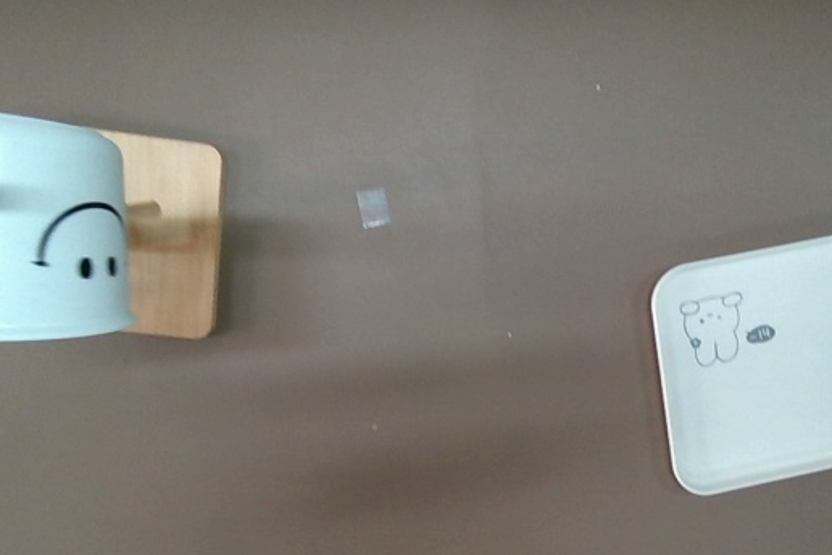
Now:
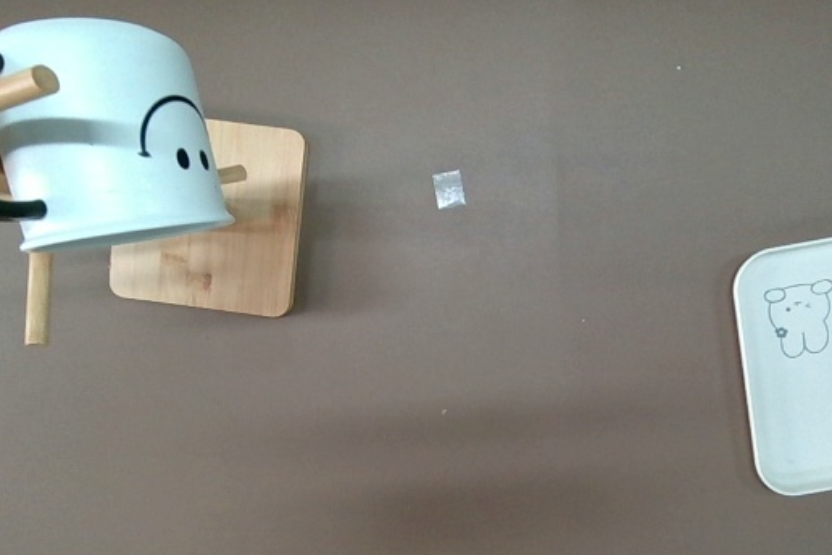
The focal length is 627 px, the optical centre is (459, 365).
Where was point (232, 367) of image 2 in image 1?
[154, 390]
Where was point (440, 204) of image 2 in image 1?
[365, 222]
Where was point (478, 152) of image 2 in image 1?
[402, 169]
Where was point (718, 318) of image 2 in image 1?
[637, 331]
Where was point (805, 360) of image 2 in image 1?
[717, 368]
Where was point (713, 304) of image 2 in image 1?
[633, 317]
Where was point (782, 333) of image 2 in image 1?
[696, 343]
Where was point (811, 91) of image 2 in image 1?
[722, 112]
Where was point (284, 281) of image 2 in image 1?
[205, 302]
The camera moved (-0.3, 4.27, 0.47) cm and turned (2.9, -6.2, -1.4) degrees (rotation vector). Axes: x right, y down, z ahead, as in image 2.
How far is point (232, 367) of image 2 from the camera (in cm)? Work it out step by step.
Same point in image 1: (154, 390)
Lens distortion: small
Corrected for the turn = (154, 390) rotated by (-2.9, 6.2, 1.4) degrees = (232, 414)
Disparity in y = 414 - 367 = 47 px
Pixels from centre = 414 - 365 = 49 px
Depth = (focal length * move down - pixels from centre * move ahead) / disparity = (627 * 4.27 - 49 * 0.47) / 47 = (2677.29 - 23.03) / 47 = 2654.26 / 47 = 56.5 cm
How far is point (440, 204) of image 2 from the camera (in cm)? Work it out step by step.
Same point in image 1: (365, 222)
Lens distortion: small
Corrected for the turn = (365, 222) rotated by (-2.9, 6.2, 1.4) degrees = (437, 255)
Disparity in y = 255 - 204 = 51 px
Pixels from centre = 255 - 365 = -110 px
Depth = (focal length * move down - pixels from centre * move ahead) / disparity = (627 * 4.27 - (-110) * 0.47) / 51 = (2677.29 - (-51.7)) / 51 = 2728.99 / 51 = 53.5 cm
